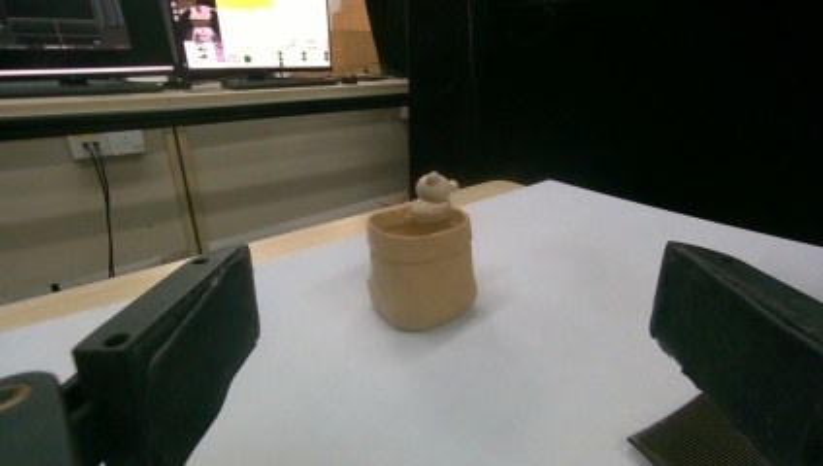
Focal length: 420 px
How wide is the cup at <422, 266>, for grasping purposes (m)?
0.071 m
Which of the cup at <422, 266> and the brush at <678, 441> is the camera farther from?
the cup
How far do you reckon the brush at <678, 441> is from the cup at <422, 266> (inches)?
6.7 in
